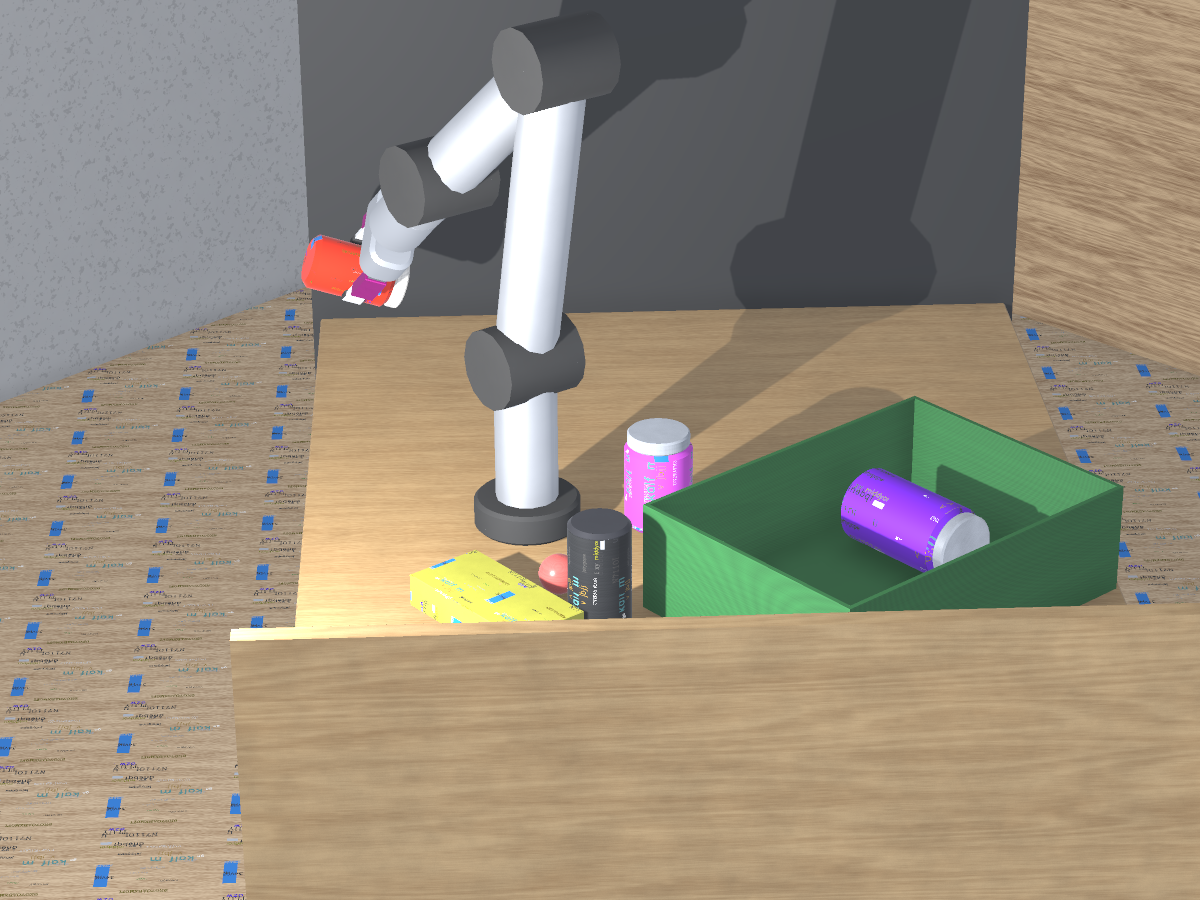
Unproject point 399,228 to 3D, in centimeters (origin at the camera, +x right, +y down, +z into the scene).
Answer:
(-21.8, -24.1, 345.2)

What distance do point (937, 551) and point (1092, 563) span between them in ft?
0.53

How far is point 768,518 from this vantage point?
11.133 ft

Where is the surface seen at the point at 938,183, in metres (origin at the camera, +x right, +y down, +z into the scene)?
(0.422, -0.332, 3.959)

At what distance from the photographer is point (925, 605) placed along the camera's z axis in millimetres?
3135

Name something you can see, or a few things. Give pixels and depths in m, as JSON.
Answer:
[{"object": "jar", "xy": [909, 521], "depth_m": 3.336}, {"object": "can", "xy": [600, 563], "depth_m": 3.208}]

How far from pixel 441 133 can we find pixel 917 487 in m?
0.63

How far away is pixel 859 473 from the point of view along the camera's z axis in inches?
136.61

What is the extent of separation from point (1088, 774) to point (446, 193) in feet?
3.44

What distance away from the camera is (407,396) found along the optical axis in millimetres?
3789

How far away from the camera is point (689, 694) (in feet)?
8.54

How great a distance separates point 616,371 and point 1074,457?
2.07 meters

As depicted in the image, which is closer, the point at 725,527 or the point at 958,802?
the point at 958,802

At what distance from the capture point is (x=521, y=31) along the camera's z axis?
315.5 cm

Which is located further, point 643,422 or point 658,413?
point 658,413

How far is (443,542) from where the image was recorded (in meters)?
3.45

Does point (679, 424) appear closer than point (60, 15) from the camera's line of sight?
Yes

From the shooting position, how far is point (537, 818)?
2648 millimetres
